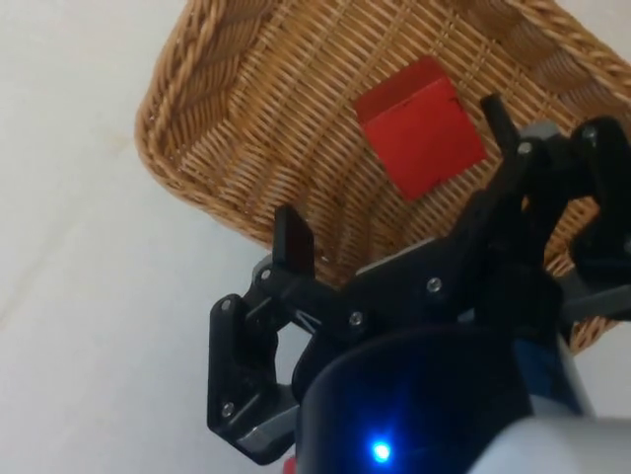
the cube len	6.7 cm
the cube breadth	4.8 cm
